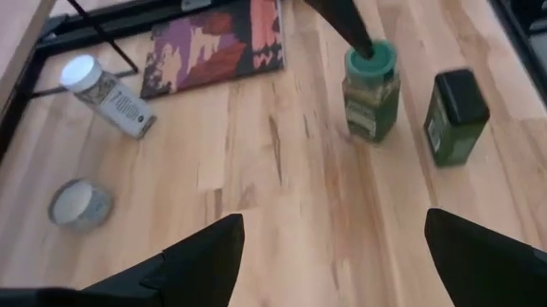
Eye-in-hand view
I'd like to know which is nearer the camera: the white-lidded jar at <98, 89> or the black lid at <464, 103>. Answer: the black lid
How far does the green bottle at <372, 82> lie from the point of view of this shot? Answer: 26.0 centimeters
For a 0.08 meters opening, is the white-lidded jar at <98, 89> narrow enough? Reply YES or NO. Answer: YES
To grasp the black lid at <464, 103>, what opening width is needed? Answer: 2.9 centimeters
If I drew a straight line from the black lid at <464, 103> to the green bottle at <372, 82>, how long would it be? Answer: 7.8 centimeters
